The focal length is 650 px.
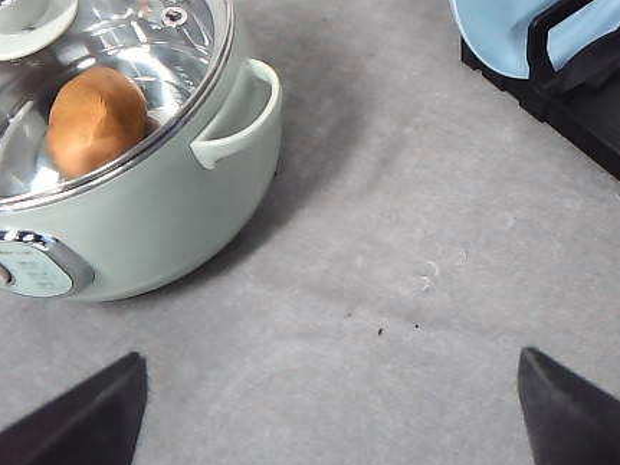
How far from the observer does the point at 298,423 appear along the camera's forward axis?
401 mm

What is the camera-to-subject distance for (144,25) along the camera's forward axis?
1.640 feet

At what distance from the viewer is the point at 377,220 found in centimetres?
46.7

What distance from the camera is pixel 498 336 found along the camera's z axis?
1.331ft

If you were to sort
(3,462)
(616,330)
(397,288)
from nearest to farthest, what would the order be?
(3,462)
(616,330)
(397,288)

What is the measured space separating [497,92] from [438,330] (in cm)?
20.6

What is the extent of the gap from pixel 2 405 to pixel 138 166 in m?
0.209

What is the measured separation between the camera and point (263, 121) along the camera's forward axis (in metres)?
0.375

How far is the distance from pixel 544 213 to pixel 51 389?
0.357 meters

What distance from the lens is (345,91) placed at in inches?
21.21

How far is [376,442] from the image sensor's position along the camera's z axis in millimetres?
385

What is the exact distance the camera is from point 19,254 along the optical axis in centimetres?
38.7

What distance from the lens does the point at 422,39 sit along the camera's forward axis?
55.3 cm

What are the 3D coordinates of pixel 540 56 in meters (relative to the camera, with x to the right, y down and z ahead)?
(0.164, -0.125, 0.457)

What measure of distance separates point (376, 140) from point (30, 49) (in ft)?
0.816

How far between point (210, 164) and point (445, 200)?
0.174 meters

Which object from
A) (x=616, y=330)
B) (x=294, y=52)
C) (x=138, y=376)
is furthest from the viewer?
(x=294, y=52)

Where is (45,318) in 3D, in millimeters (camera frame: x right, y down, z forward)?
(-191, 62, 482)

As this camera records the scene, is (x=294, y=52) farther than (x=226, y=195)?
Yes

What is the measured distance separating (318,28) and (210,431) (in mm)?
361

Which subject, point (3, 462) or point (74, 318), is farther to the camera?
point (74, 318)

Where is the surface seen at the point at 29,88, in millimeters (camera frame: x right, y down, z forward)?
(-222, -114, 525)

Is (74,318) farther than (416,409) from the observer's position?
Yes
